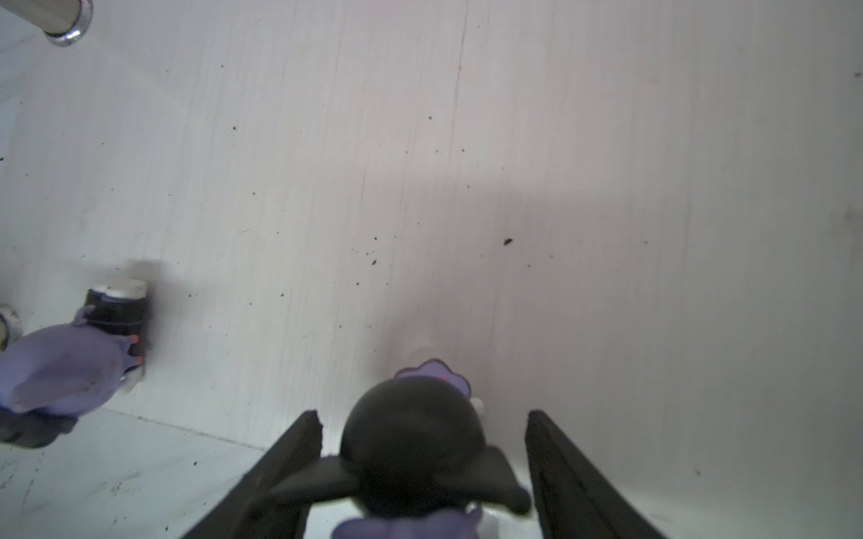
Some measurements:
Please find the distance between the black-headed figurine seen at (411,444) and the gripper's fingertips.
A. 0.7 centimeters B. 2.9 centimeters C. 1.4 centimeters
B.
